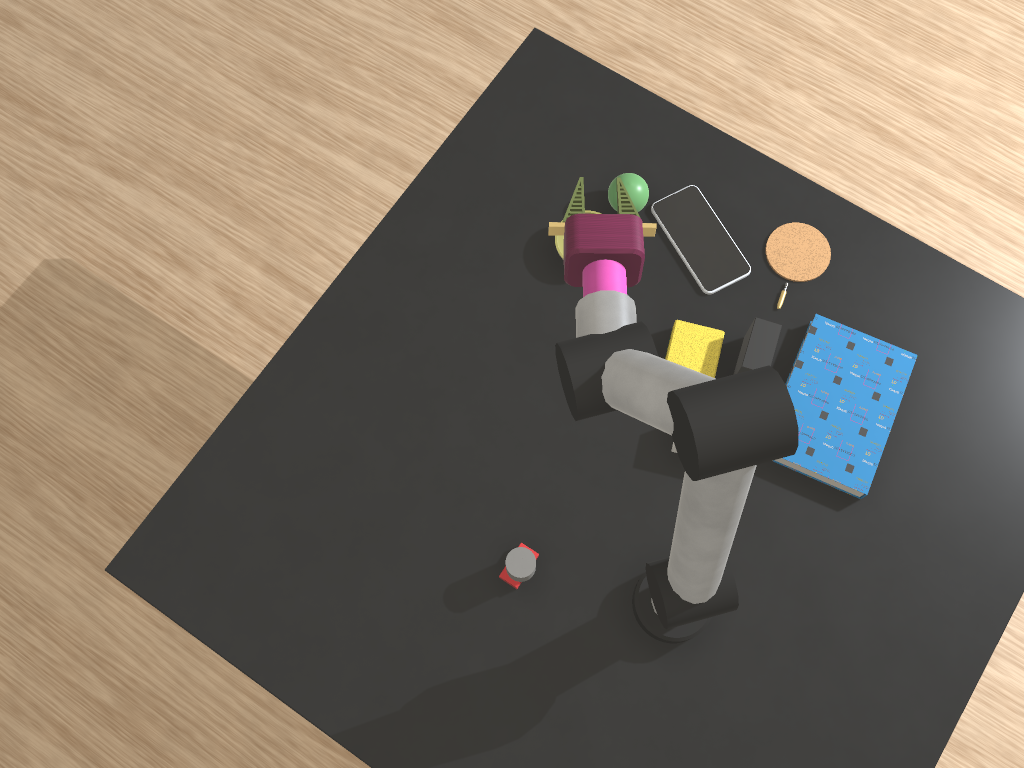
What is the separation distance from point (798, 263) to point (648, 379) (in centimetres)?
64.9

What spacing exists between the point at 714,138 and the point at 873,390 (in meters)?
0.430

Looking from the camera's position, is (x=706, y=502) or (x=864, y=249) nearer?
(x=706, y=502)

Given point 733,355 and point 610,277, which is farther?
point 733,355

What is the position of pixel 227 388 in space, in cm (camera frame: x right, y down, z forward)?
(-59.3, 0.9, 213.2)

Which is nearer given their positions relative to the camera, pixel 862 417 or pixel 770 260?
pixel 862 417

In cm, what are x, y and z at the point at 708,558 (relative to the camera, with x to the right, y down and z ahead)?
(18.6, 16.5, 96.8)

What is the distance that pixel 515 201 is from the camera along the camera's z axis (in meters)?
1.445

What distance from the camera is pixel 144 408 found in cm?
212.0

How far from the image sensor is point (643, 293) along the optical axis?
1.398 metres

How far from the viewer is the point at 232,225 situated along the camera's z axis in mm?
2254

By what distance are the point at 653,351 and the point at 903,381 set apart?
0.579m

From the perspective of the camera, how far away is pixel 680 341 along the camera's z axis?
134.4 centimetres

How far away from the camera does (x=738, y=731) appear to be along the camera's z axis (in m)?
1.215

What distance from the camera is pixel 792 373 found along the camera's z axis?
133.1cm

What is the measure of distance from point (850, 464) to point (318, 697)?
0.718 metres

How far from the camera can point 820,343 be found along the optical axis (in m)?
1.344

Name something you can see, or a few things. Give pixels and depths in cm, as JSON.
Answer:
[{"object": "box", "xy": [758, 345], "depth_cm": 129.7}, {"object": "phone", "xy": [700, 239], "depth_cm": 141.4}]
